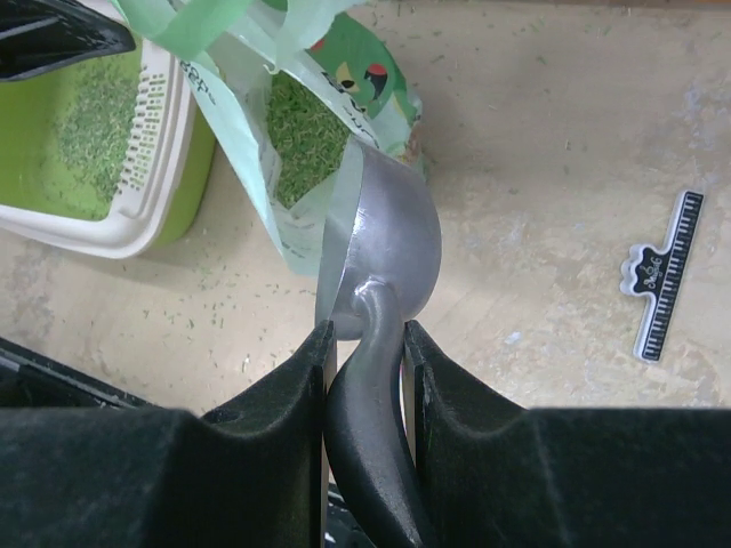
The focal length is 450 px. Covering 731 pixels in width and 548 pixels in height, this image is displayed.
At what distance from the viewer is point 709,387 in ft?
1.230

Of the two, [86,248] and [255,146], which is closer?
[255,146]

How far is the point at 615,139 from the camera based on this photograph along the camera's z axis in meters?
0.400

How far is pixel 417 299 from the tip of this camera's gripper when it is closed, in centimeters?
2.4

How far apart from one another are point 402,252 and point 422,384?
0.073 meters

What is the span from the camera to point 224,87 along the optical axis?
0.814ft

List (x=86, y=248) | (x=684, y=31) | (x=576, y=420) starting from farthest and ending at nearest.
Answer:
(x=86, y=248), (x=684, y=31), (x=576, y=420)

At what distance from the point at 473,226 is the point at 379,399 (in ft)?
1.181

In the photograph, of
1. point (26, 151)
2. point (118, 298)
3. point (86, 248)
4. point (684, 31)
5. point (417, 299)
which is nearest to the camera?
point (417, 299)

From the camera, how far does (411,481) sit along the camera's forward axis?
88mm

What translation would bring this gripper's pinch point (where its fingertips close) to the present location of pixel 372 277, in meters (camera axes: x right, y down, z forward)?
(0.001, -0.017, 0.007)

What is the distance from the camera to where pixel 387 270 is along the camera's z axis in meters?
0.157

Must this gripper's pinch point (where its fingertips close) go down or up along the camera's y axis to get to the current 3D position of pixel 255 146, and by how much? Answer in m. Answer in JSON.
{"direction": "up", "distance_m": 0.092}

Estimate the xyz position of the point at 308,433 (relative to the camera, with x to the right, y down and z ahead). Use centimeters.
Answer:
(-1.2, 2.8, 8.2)

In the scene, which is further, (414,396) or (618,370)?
(618,370)

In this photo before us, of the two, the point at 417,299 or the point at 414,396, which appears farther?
the point at 417,299

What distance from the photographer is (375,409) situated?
10.0 centimetres

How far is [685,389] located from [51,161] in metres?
0.811

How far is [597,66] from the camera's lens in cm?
40.4

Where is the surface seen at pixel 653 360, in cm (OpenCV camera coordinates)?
(24.3, 6.9, 38.4)

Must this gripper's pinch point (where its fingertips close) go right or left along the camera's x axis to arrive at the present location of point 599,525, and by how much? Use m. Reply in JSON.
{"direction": "right", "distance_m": 0.016}

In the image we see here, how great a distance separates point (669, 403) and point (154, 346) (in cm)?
56.9

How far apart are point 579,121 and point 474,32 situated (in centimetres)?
13.8

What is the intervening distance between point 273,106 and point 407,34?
0.159m

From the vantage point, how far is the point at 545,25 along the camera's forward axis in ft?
1.375

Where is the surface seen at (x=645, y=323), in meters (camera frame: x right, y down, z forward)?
(0.236, 0.038, 0.384)

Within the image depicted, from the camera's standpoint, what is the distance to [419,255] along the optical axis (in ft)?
0.534
